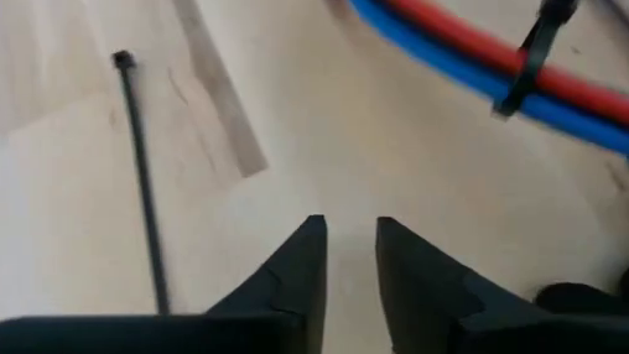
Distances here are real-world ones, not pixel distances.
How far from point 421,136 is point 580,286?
0.221 feet

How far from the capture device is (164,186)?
14.6 cm

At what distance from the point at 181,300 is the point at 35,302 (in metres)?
0.05

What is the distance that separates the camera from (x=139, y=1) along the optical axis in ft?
0.54

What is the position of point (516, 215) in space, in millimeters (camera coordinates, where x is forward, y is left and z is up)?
(132, -68, -13)

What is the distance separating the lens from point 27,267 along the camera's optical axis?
14.4 centimetres

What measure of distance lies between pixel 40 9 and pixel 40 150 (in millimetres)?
65

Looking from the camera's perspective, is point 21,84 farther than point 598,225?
Yes

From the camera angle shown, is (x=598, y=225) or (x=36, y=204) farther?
(x=36, y=204)

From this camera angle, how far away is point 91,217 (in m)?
0.15

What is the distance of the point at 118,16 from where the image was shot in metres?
0.17

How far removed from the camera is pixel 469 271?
0.07m

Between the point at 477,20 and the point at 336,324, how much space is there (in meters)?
0.12

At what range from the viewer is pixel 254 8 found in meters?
0.16

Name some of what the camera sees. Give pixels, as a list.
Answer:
- loose zip tie [141, 173]

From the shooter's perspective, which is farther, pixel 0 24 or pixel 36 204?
pixel 0 24

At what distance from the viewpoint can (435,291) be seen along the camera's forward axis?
0.07 metres

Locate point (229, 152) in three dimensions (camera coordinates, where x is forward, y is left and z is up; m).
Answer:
(0.146, 0.031, 0.009)
